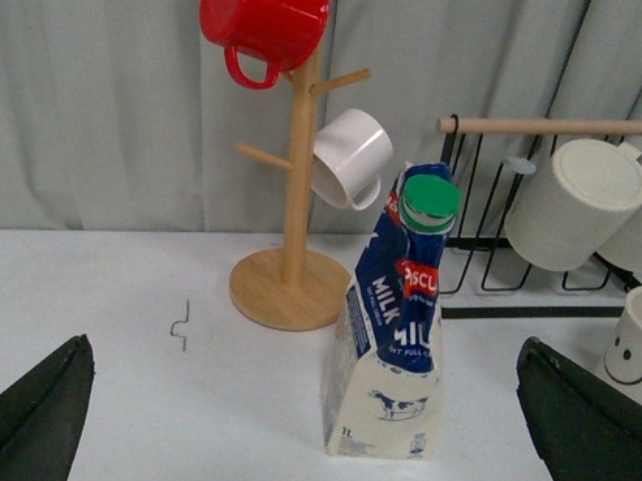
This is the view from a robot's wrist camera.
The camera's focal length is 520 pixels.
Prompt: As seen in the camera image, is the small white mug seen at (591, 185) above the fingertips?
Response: Yep.

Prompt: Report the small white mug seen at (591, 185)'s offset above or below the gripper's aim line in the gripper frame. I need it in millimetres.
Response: Shift 102 mm down.

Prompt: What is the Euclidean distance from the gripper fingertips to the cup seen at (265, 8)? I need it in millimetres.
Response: approx 291 mm

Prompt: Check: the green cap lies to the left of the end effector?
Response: nope

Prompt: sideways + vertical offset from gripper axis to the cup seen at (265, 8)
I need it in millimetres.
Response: Go 2 mm right and 26 mm up.

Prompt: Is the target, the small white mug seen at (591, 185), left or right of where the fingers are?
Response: I'd say right.

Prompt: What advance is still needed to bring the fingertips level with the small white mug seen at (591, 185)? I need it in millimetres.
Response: About 292 mm along the axis.

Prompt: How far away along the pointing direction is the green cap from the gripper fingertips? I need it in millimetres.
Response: Roughly 160 mm ahead of the tips.

